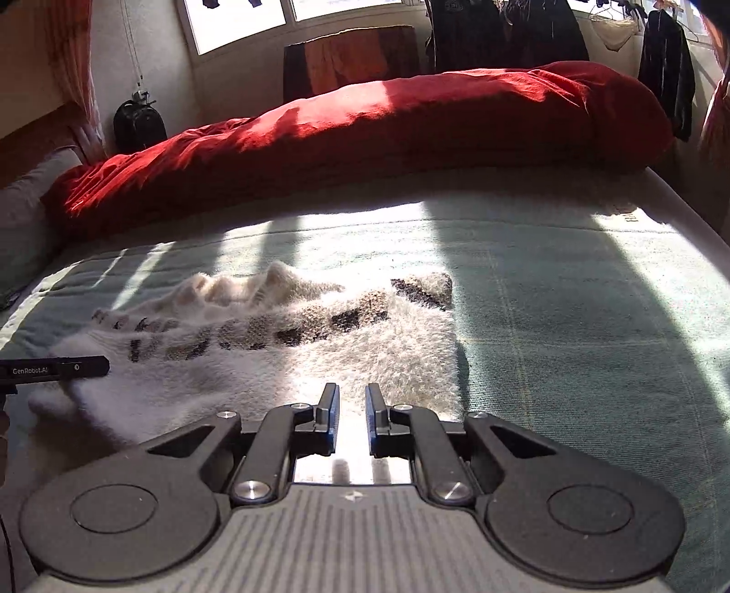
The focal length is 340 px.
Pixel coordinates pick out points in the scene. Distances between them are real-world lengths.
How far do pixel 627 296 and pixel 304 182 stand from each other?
1.763 ft

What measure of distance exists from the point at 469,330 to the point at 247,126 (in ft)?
2.361

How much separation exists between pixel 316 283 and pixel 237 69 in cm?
235.5

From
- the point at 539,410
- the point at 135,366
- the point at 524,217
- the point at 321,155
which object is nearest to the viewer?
the point at 539,410

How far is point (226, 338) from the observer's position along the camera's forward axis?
27.5cm

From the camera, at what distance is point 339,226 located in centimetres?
45.1

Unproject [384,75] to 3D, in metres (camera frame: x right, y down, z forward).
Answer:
(0.146, -1.084, 1.272)

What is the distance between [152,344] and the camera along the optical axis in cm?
29.2

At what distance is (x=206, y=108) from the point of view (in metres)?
2.020

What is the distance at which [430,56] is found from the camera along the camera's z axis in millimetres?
1312

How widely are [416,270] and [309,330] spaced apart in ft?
0.449

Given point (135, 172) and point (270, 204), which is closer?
point (270, 204)

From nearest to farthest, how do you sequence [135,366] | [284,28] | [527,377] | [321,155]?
[527,377]
[135,366]
[321,155]
[284,28]

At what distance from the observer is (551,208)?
0.394 m

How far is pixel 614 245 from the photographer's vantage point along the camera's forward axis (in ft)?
1.034

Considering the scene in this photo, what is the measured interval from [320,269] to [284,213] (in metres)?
0.203

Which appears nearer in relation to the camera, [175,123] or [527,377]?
[527,377]

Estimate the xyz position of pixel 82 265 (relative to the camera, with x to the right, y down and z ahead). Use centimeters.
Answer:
(-66.6, -11.9, 63.8)

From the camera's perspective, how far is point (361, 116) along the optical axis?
52.2 centimetres

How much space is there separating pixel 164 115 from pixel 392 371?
91.08 inches

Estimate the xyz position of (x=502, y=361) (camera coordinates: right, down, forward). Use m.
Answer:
(0.110, 0.035, 0.234)

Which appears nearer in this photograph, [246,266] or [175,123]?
[246,266]

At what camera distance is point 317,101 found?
0.711m
